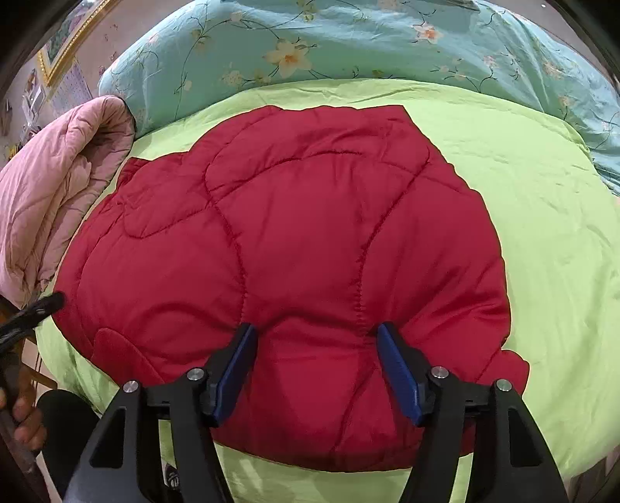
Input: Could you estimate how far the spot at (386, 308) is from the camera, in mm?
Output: 116 mm
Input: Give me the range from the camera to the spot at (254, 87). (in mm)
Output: 470 mm
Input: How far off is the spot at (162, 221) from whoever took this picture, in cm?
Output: 16.1 cm
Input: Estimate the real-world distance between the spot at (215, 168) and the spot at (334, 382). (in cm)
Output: 19.1 cm
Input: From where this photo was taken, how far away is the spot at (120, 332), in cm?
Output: 11.8 cm
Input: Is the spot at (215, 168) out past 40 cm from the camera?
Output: Nope
